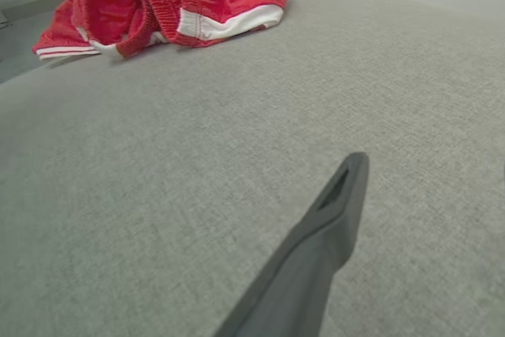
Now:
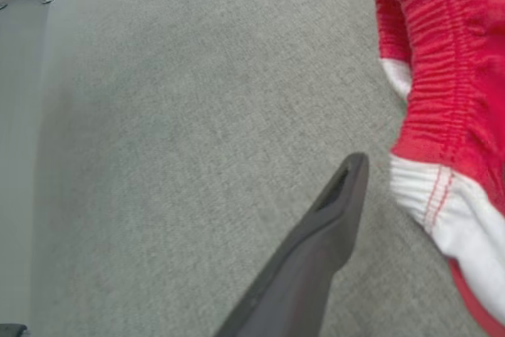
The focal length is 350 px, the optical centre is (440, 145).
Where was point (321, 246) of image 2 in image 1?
on the gripper
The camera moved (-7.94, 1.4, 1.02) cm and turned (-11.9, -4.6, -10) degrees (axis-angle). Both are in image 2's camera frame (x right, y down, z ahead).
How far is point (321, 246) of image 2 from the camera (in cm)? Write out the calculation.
Match in image 1: it moves with the camera, so can't triangulate
Depth ≈ 7.3 cm
